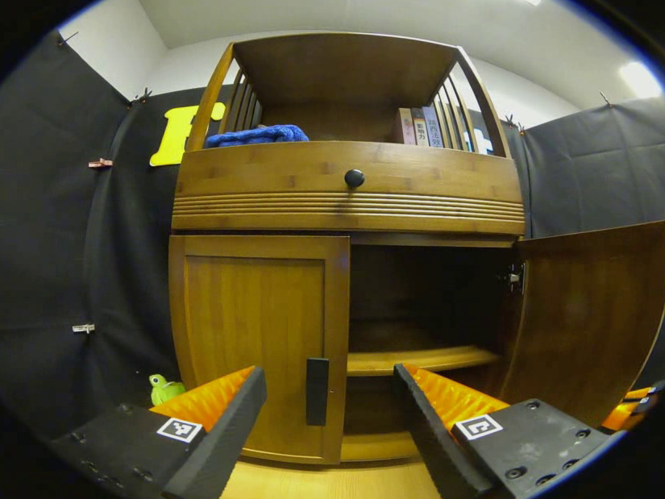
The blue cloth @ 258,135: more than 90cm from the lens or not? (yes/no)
No
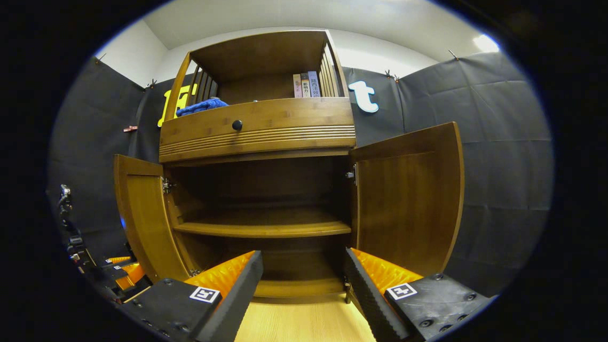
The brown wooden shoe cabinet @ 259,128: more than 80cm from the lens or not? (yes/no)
No
